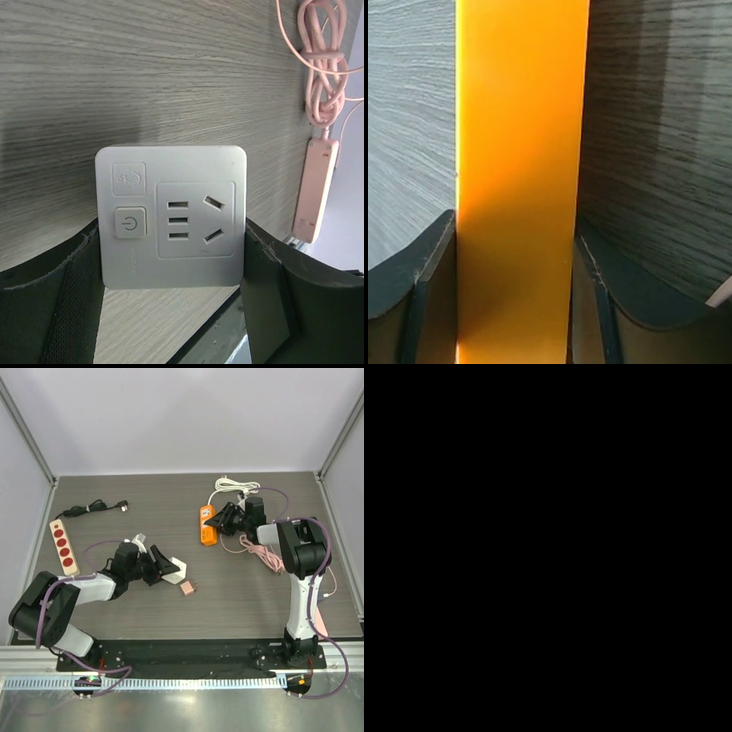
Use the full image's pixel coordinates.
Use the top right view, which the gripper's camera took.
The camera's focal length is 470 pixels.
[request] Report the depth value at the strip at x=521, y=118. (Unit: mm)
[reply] 110
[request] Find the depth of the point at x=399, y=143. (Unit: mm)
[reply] 306
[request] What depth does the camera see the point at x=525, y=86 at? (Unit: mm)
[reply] 108
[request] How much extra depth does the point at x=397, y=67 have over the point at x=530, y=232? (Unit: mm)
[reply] 174
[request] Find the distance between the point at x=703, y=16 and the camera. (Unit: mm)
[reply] 112
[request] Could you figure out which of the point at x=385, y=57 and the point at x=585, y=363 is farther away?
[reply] point at x=385, y=57
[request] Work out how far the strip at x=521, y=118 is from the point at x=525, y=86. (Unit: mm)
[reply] 7
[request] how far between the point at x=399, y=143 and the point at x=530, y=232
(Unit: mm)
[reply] 213
